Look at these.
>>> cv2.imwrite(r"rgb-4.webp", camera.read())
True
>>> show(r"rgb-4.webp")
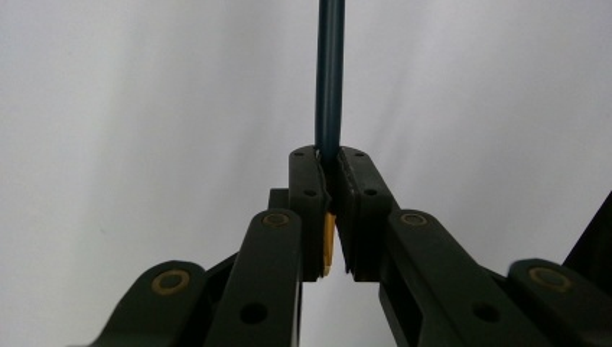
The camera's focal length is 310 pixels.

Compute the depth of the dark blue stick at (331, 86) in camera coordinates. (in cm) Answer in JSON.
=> {"estimate_cm": 9.0}
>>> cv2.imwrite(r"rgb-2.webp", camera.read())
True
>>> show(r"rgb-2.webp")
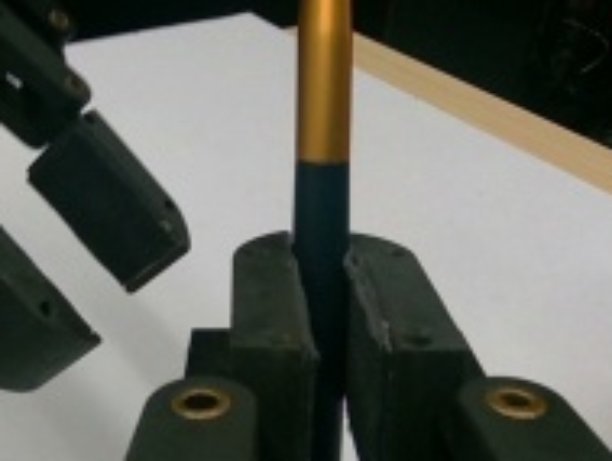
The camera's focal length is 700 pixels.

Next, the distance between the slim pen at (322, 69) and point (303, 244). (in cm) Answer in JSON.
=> {"estimate_cm": 2.2}
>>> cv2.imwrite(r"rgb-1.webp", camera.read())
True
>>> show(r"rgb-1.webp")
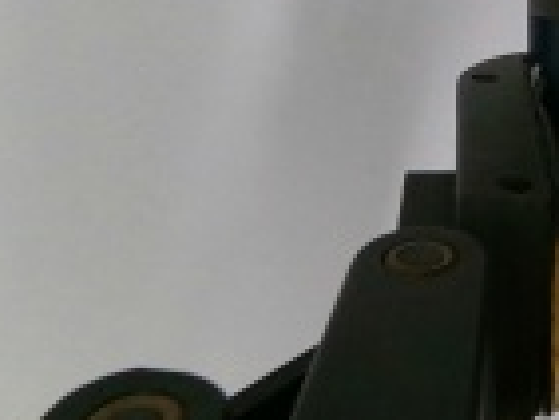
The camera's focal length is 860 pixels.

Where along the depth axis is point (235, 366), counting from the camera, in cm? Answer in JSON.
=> {"estimate_cm": 20.7}
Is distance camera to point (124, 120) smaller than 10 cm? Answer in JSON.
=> {"estimate": false}
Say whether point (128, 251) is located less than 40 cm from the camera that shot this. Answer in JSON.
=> {"estimate": true}
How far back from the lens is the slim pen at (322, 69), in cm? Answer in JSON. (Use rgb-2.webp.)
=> {"estimate_cm": 8.9}
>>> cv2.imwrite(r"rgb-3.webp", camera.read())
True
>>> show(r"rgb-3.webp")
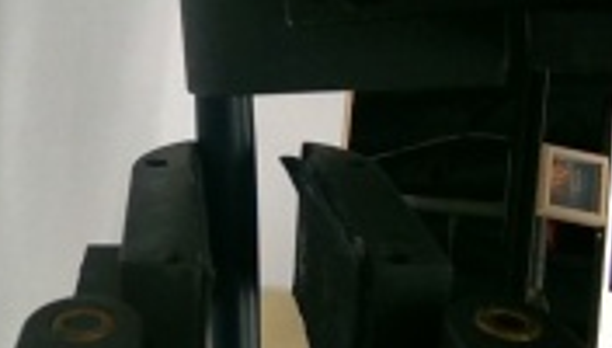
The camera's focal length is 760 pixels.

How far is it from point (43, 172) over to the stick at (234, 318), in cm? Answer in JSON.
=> {"estimate_cm": 11.1}
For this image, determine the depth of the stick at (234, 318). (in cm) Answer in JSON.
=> {"estimate_cm": 9.3}
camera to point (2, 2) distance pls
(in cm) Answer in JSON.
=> {"estimate_cm": 16.4}
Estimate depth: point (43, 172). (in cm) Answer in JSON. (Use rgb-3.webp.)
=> {"estimate_cm": 18.5}
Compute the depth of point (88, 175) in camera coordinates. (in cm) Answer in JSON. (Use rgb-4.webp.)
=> {"estimate_cm": 18.5}
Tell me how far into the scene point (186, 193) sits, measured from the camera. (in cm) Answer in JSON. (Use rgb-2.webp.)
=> {"estimate_cm": 38.8}
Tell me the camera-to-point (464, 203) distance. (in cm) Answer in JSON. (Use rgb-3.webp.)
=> {"estimate_cm": 181.7}
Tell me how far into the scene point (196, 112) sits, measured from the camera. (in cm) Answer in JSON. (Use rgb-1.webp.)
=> {"estimate_cm": 18.7}
